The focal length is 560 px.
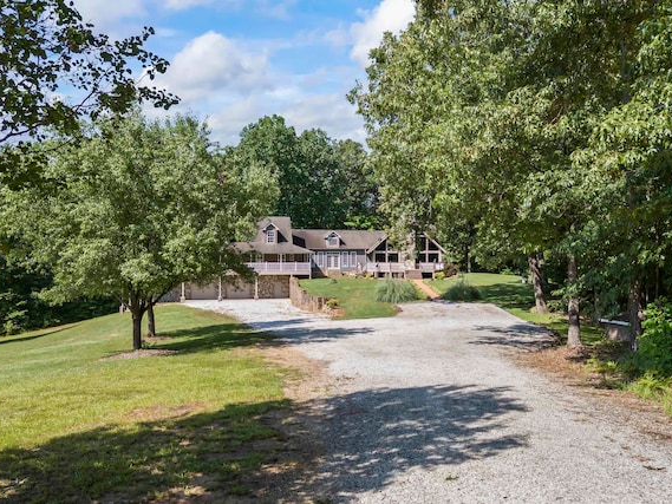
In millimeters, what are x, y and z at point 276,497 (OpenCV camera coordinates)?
(-600, 2499, 5699)

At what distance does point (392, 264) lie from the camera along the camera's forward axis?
172ft

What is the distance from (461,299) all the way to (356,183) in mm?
43438

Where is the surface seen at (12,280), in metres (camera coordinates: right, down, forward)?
(-24.97, 2.19, 43.61)

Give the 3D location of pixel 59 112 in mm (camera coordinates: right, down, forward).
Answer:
(-2963, -1494, 6050)

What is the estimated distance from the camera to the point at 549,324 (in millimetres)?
23559

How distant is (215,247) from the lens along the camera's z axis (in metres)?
18.5

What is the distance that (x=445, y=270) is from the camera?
5148cm

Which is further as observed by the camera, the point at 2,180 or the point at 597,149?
the point at 597,149

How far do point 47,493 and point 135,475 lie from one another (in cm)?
88

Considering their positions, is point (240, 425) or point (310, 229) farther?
point (310, 229)

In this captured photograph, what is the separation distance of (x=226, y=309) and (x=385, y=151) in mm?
23568

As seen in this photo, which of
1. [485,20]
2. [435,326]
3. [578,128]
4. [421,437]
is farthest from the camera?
[435,326]

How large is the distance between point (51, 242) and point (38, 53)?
1282cm

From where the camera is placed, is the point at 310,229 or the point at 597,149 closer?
the point at 597,149

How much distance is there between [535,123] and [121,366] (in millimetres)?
12834

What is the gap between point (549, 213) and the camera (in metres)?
12.7

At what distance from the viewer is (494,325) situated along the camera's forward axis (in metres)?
23.4

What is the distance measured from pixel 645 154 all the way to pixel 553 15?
4511 millimetres

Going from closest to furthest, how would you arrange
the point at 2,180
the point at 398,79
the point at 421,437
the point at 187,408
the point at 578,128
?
1. the point at 2,180
2. the point at 421,437
3. the point at 187,408
4. the point at 578,128
5. the point at 398,79

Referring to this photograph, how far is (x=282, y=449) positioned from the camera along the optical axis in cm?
737

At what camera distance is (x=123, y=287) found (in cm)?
1820

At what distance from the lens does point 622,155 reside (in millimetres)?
9367
